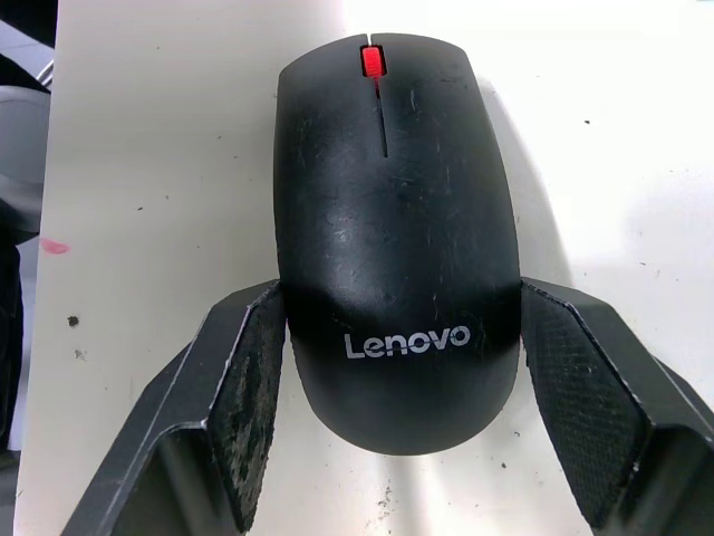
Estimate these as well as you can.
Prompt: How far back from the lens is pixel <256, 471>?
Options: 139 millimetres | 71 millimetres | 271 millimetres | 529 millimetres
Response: 71 millimetres

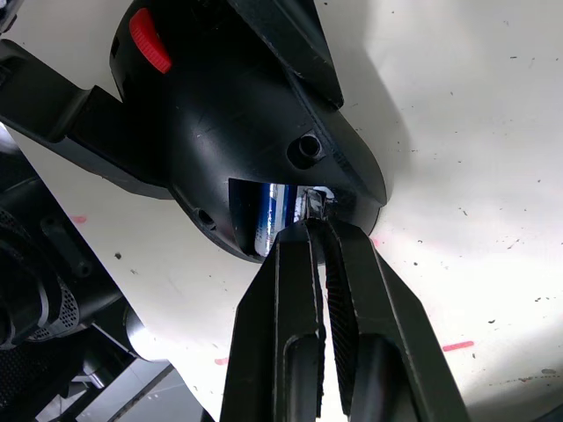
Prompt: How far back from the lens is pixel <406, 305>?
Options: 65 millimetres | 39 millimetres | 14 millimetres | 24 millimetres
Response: 65 millimetres

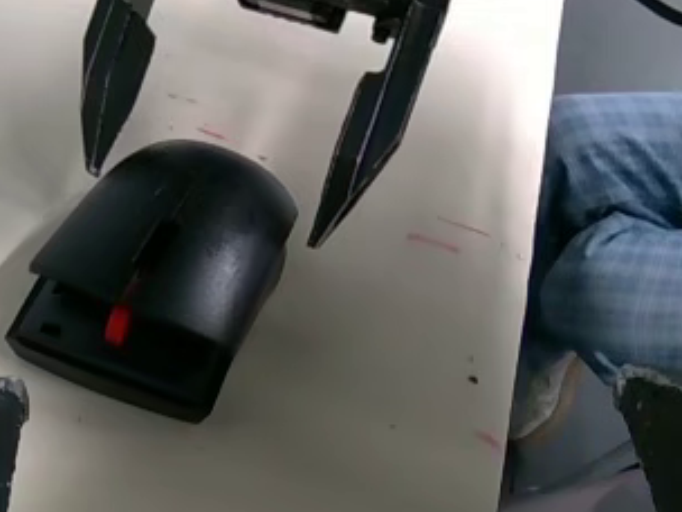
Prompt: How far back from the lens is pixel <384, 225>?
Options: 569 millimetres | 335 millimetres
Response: 335 millimetres

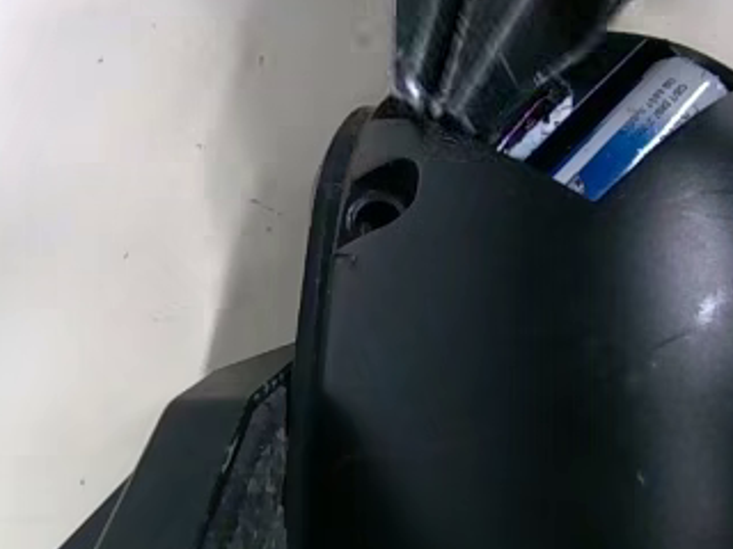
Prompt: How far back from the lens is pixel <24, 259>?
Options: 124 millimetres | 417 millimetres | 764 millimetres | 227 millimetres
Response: 124 millimetres

